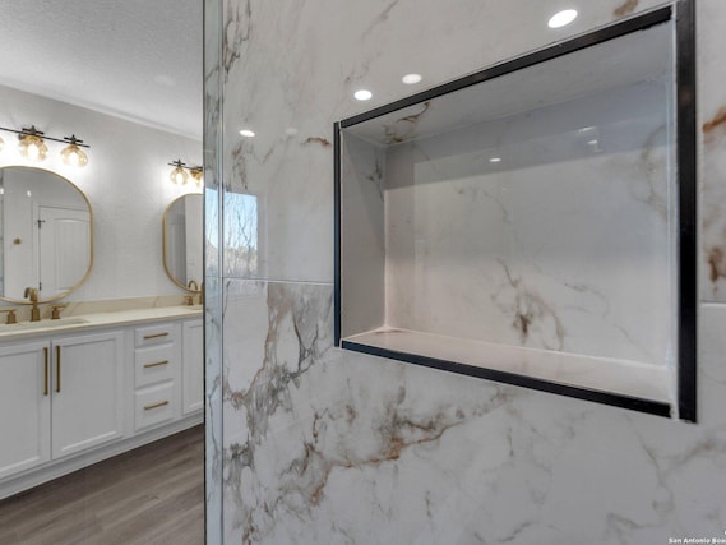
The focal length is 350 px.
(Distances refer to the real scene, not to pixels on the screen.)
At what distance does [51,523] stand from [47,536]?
0.11 meters

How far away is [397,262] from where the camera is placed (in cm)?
69

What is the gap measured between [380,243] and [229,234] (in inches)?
17.5

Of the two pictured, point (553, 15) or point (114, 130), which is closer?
point (553, 15)

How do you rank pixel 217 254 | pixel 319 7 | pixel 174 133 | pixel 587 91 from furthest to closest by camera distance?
pixel 174 133, pixel 217 254, pixel 319 7, pixel 587 91

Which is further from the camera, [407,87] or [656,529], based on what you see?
[407,87]

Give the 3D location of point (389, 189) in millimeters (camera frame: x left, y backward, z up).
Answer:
(-55, -698, 166)

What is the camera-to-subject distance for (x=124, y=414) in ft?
7.55

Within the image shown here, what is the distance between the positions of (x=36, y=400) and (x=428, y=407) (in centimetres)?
240

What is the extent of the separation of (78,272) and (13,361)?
0.81 metres

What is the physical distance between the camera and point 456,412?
1.66ft

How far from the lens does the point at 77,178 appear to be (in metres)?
2.53

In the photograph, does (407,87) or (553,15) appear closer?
(553,15)

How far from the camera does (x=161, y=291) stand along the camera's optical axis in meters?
2.97

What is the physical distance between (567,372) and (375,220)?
1.35ft

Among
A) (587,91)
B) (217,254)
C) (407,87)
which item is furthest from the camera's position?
(217,254)

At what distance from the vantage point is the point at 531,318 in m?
0.52

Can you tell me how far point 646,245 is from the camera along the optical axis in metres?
0.43

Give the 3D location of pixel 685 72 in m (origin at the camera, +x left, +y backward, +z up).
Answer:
(-0.32, -0.33, 0.20)

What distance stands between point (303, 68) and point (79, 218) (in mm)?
2615

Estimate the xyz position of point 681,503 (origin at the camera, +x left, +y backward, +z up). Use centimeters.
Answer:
(-33, -35, -24)

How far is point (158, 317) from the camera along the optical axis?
246 centimetres

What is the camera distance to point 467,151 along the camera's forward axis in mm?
588
